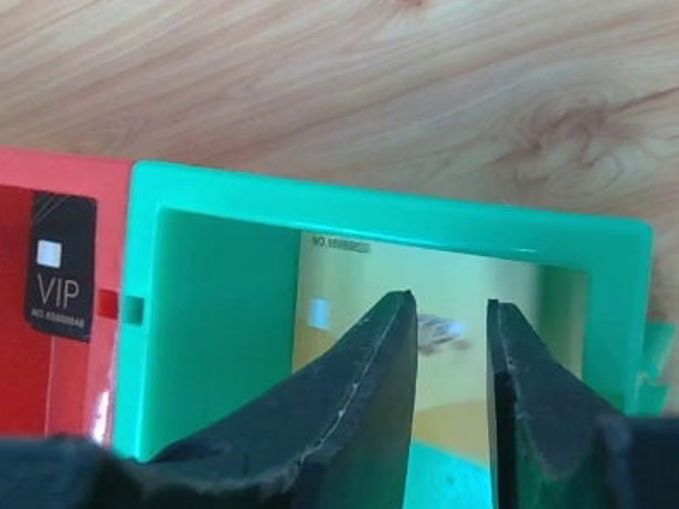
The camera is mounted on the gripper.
Q: What's the depth to the surface at (191,294)? Give it in cm.
A: Roughly 19.1 cm.
Q: Estimate the real-world distance between the surface at (575,26) and the surface at (191,294). Give it in cm.
A: About 13.0 cm.
Q: farther from camera: the surface at (91,24) or the surface at (575,26)?
A: It would be the surface at (91,24).
Q: What's the distance from my viewpoint to the surface at (365,365)? Give it in cm.
A: Approximately 10.8 cm.
Q: What's the depth of the surface at (284,66) in this frame? Give it in cm.
A: Estimated at 25.6 cm.
